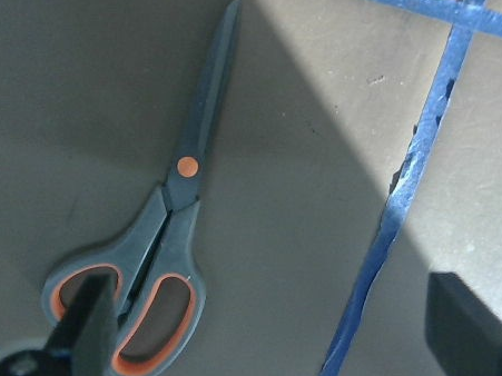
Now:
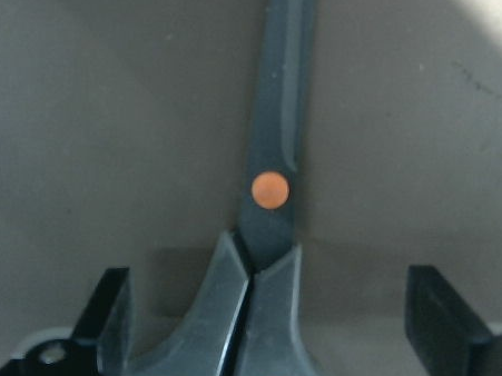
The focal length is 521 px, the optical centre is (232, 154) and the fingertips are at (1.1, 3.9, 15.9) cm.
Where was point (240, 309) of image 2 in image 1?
[160, 230]
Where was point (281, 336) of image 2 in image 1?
[180, 249]
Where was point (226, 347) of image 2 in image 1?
[148, 249]
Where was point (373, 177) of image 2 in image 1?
[248, 170]
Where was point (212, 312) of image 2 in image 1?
[143, 228]
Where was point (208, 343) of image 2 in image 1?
[138, 245]
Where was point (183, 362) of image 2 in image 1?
[122, 254]
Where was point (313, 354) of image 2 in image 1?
[196, 261]
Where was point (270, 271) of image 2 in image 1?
[180, 212]
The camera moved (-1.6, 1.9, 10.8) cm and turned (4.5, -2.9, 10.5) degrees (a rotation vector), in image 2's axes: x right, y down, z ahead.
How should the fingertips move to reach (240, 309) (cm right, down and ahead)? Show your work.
Same point in image 1: (160, 230)
Lens distortion: small
Without the rotation = (160, 230) rotated by (-4.5, 2.9, -10.5) degrees = (205, 281)
Disparity in x = 205 - 240 = -35 px
Pixels from centre = 205 - 232 = -27 px
Depth = (focal length · move right - pixels from centre · move ahead) / disparity = (521 · (-1.6) - (-27) · 10.8) / (-35) = (-833.6 - (-291.6)) / (-35) = -542 / (-35) = 15.5 cm
Right of the camera = (x - centre x) · depth / focal length = (240 - 232) · 15.5 / 521 = 0.2 cm
Down from the camera = (y - centre y) · depth / focal length = (309 - 154) · 15.5 / 521 = 4.6 cm
Offset = (right, down, depth) - fingertips = (0.2, 4.6, 15.5) - (1.1, 3.9, 15.9) = (-0.9, 0.7, -0.4) cm
If I closed now, would that point be between the fingertips? yes
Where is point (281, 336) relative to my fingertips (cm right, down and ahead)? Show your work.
Same point in image 1: (180, 249)
Lens distortion: small
Without the rotation = (180, 249) rotated by (-4.5, 2.9, -10.5) degrees = (228, 297)
Disparity in x = 228 - 281 = -53 px
Pixels from centre = 228 - 232 = -4 px
Depth = (focal length · move right - pixels from centre · move ahead) / disparity = (521 · (-1.6) - (-4) · 10.8) / (-53) = (-833.6 - (-43.2)) / (-53) = -790.4 / (-53) = 14.9 cm
Right of the camera = (x - centre x) · depth / focal length = (281 - 232) · 14.9 / 521 = 1.4 cm
Down from the camera = (y - centre y) · depth / focal length = (336 - 154) · 14.9 / 521 = 5.2 cm
Offset = (right, down, depth) - fingertips = (1.4, 5.2, 14.9) - (1.1, 3.9, 15.9) = (0.3, 1.3, -1.0) cm
If I closed now, would that point be between the fingertips? maybe
